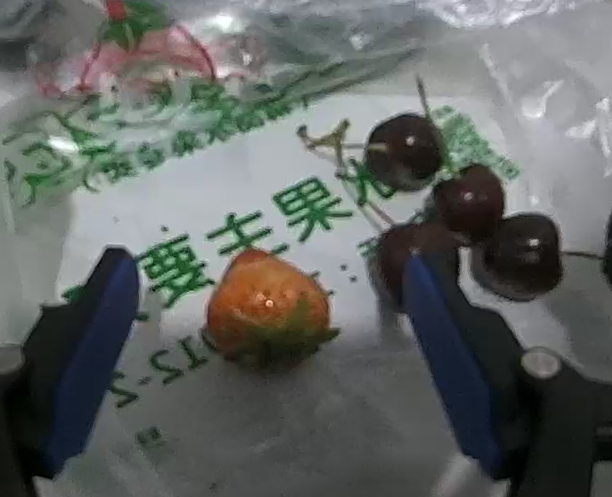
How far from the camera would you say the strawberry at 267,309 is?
Roughly 12.9 cm
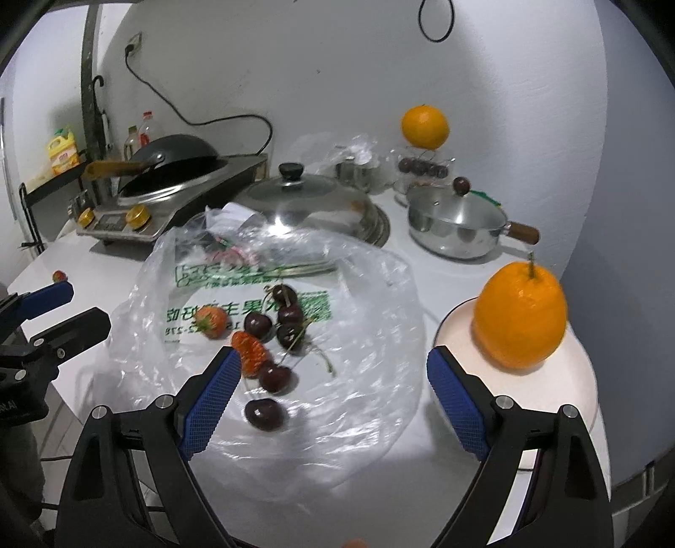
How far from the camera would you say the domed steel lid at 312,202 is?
Roughly 37.0 cm
